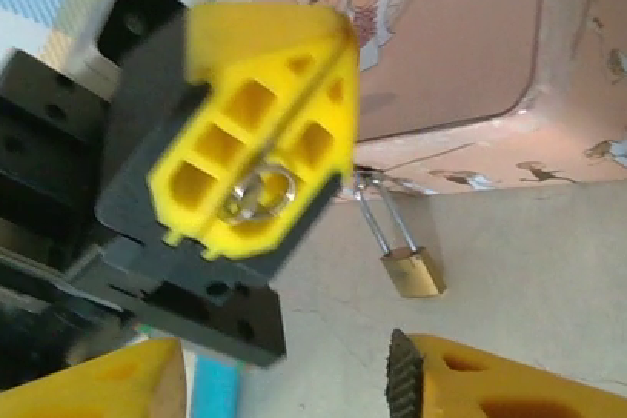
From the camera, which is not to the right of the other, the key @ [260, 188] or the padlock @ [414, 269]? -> the key
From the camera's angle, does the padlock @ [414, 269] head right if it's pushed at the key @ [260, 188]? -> no
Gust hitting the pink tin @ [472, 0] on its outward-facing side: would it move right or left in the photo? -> left
